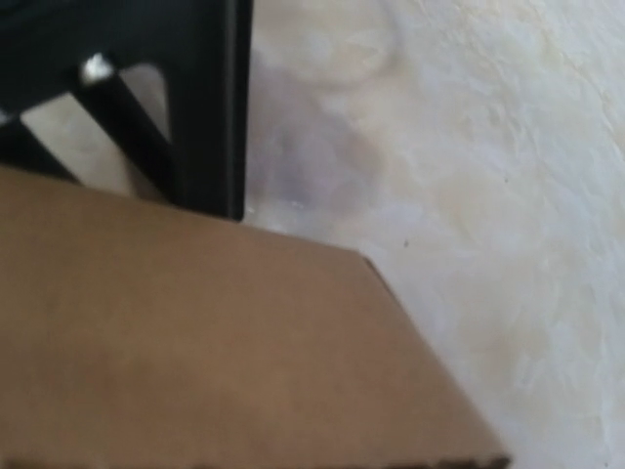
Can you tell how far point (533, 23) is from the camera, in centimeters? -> 25.0 cm.
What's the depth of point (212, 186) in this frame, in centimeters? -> 9.3 cm.
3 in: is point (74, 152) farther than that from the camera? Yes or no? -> Yes.
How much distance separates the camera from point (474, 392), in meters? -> 0.174 m.
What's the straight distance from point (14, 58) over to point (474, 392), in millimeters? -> 173 mm.
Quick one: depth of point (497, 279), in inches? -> 7.5 in.
